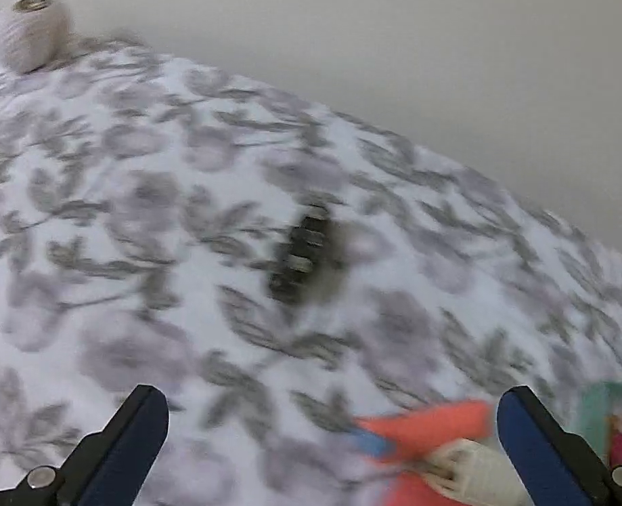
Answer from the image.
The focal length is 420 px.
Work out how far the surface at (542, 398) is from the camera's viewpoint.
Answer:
around 0.249 m
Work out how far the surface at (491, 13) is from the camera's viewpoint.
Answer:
around 0.306 m
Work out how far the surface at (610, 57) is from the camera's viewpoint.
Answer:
around 0.274 m
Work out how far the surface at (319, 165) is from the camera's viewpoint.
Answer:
around 0.356 m
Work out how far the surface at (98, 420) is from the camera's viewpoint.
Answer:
around 0.206 m
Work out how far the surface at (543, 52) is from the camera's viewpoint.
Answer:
around 0.305 m
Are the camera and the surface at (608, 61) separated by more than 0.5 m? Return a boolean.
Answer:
false
